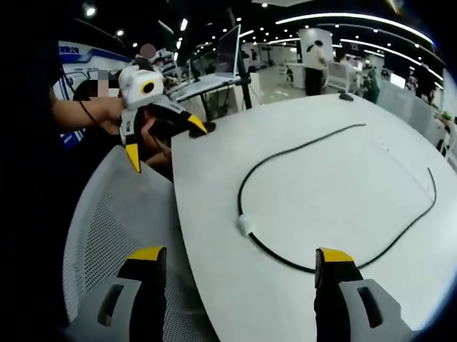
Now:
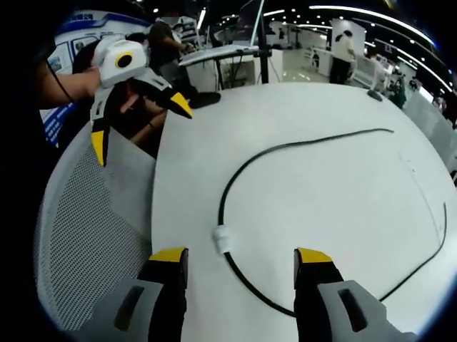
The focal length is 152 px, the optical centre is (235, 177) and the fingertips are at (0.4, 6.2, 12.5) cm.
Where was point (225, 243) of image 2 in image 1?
[247, 226]
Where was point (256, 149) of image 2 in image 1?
[256, 160]
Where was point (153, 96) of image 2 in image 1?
[172, 118]
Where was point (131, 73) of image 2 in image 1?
[151, 98]
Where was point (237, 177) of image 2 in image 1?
[246, 181]
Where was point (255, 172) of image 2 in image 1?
[259, 177]
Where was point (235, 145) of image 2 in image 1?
[236, 161]
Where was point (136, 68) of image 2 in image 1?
[156, 94]
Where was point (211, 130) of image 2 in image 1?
[215, 152]
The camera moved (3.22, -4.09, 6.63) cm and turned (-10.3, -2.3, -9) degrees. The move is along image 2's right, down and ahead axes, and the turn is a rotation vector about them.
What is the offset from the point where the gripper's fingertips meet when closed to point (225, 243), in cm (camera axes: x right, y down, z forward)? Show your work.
Same point in image 1: (247, 226)
Lens distortion: small
Without the rotation = (247, 226) rotated by (10.3, 2.3, 9) degrees = (247, 199)
Parallax in y = 199 - 243 = -44 px
Pixels from centre = 199 - 177 = 22 px
Depth = (focal length * move down - pixels from centre * move ahead) / parallax = (152 * (-4.09) - 22 * 6.63) / (-44) = (-621.68 - 145.86) / (-44) = -767.54 / (-44) = 17.4 cm
Right of the camera ≈ -1.2 cm
Down from the camera ≈ 8.2 cm
Offset = (right, down, depth) - fingertips = (-1.2, 8.2, 17.4) - (0.4, 6.2, 12.5) = (-1.6, 2.0, 4.9) cm
Between the fingers? no
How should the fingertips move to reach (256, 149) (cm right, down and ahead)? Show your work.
Same point in image 1: (256, 160)
Lens distortion: small
Without the rotation = (256, 160) rotated by (10.3, 2.3, 9) degrees = (268, 136)
Parallax in y = 136 - 149 = -13 px
Pixels from centre = 136 - 177 = -41 px
Depth = (focal length * move down - pixels from centre * move ahead) / parallax = (152 * (-4.09) - (-41) * 6.63) / (-13) = (-621.68 - (-271.83)) / (-13) = -349.85 / (-13) = 26.9 cm
Right of the camera ≈ 3.9 cm
Down from the camera ≈ -5.1 cm
Offset = (right, down, depth) - fingertips = (3.9, -5.1, 26.9) - (0.4, 6.2, 12.5) = (3.5, -11.3, 14.4) cm
Between the fingers? no
